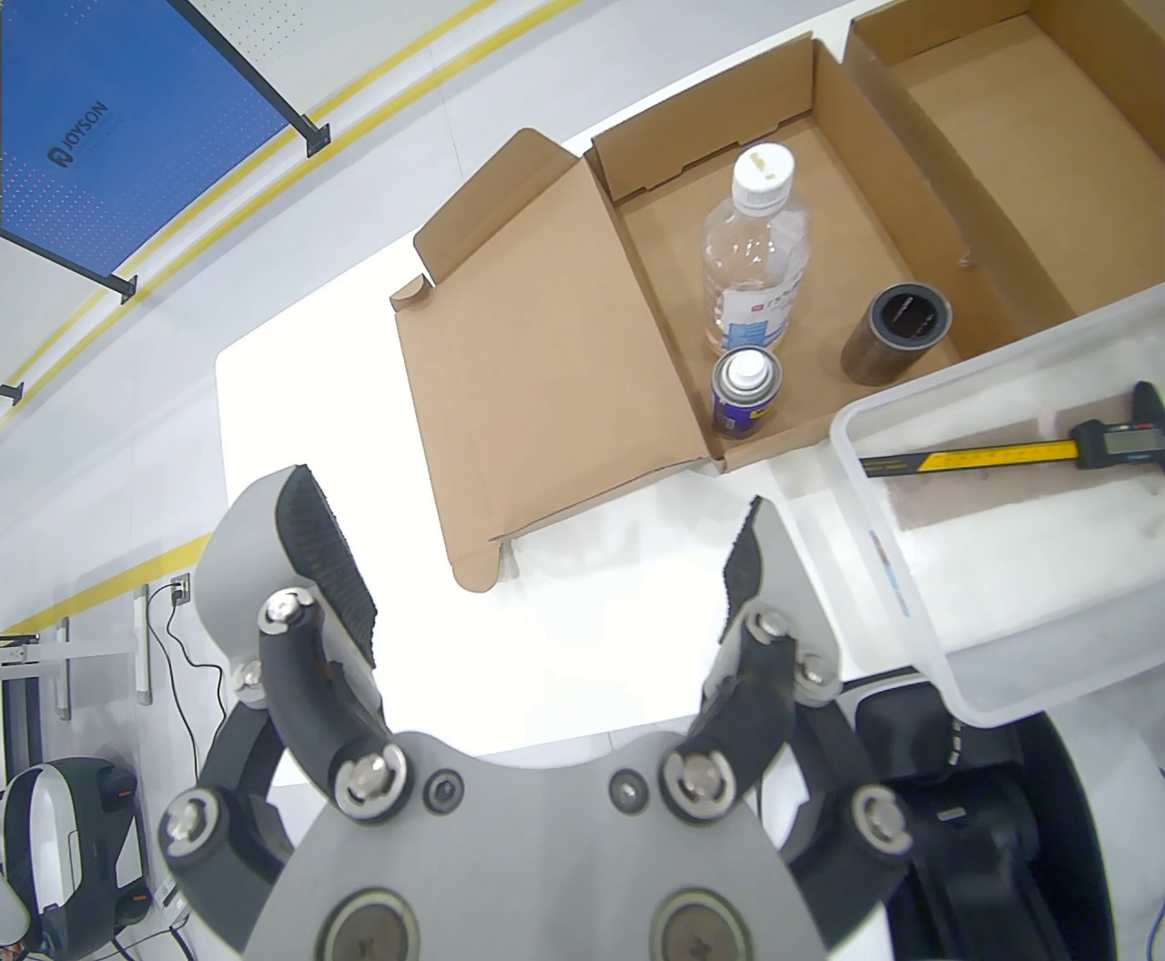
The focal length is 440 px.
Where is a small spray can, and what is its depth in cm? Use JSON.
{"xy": [748, 391], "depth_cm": 28.3}
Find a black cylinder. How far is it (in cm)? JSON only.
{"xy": [897, 333], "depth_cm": 30.6}
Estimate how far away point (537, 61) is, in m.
1.57
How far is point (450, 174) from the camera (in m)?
1.61
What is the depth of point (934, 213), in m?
0.30
